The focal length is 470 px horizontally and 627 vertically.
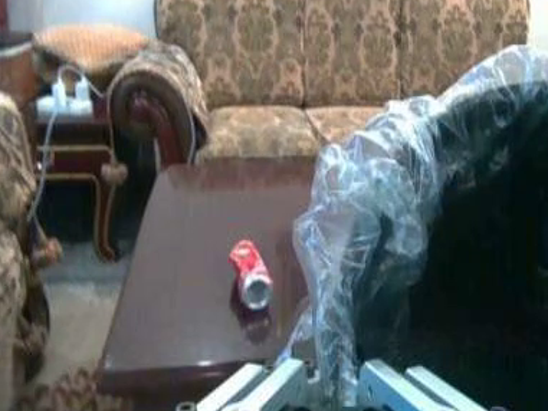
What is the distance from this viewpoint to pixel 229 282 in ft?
3.224

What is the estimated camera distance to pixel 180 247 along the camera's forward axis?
109.4 cm

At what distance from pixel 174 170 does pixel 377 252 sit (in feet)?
4.499

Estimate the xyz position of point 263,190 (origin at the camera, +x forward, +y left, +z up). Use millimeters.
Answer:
(1376, 29, 35)

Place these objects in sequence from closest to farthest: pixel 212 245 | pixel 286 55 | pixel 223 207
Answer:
pixel 212 245 < pixel 223 207 < pixel 286 55

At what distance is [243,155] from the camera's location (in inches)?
76.08

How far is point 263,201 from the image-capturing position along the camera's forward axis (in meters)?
1.309

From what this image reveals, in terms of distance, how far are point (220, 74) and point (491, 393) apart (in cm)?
228.1

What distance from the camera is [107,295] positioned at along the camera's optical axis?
1.934m

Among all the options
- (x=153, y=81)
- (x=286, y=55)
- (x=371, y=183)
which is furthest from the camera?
(x=286, y=55)

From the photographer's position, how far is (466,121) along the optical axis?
0.205 meters

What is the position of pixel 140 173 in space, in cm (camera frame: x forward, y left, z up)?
(199.8, 56.0, 10.5)

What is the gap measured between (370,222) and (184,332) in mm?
722

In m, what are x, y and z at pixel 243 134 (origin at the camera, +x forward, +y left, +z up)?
(2.011, 0.128, 0.231)

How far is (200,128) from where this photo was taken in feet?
6.445

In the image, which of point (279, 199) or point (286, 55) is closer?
point (279, 199)

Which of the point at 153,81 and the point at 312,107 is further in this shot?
the point at 312,107

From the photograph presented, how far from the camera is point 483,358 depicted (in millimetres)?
261

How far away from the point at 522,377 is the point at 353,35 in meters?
2.382

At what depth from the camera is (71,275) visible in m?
2.047

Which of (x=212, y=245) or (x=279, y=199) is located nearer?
(x=212, y=245)

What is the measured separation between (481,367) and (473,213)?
0.237 ft

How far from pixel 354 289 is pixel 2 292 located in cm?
122.2
